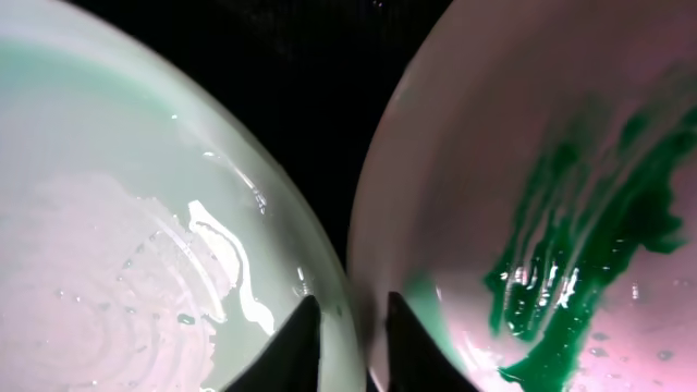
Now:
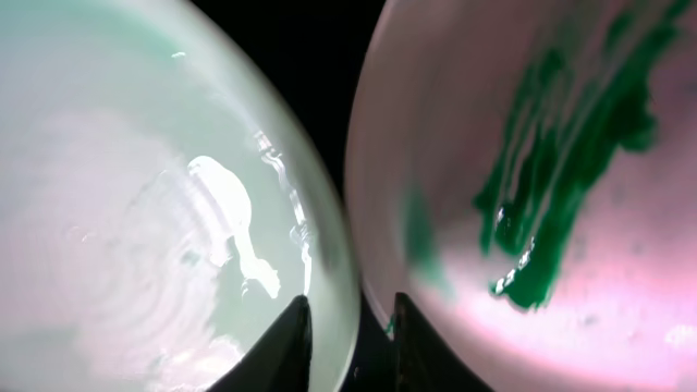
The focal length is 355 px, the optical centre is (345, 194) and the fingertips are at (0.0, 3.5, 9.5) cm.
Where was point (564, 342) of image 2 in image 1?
out of view
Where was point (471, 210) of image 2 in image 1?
[480, 287]
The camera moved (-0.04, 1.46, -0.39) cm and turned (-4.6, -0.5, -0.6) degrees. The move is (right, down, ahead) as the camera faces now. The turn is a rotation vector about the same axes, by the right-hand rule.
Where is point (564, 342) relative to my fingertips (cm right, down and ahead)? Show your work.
Match in image 1: out of view, so can't triangulate
Depth by eye ≈ 10.8 cm
Right of the camera ≈ 6.8 cm
Down from the camera ≈ 4.6 cm
From the fingertips = (right, down, depth) - fingertips = (6.8, 4.6, 10.8) - (0.0, 3.5, 9.5) = (6.8, 1.1, 1.3) cm
If I closed now, would that point be between the fingertips? no
